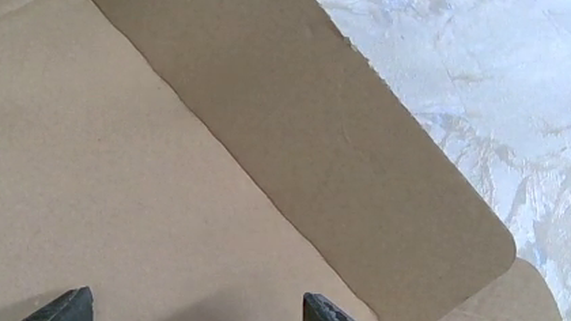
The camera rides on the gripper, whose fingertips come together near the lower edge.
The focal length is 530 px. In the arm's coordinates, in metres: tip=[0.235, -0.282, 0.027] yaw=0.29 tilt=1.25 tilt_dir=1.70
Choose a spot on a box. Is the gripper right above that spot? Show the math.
Box: pixel (159, 132)
Spot straight below the gripper: (172, 318)
Gap right in the picture ≈ -0.007 m
Gap up in the picture ≈ 0.063 m
Picture right, in the arm's axes = (cos(yaw), sin(yaw)) = (cos(0.29), sin(0.29)) = (0.958, 0.286)
Picture up, in the arm's axes = (-sin(yaw), cos(yaw)) = (-0.286, 0.958)
Move = gap right × picture right + gap up × picture up = -0.007 × (0.958, 0.286) + 0.063 × (-0.286, 0.958) = (-0.025, 0.058) m
New position = tip + move = (0.235, -0.282) + (-0.025, 0.058) = (0.210, -0.224) m
Length of the move = √((-0.025)² + 0.058²) = 0.063 m
Lined up (within 0.02 m)? 0.063 ≥ 0.02, so no
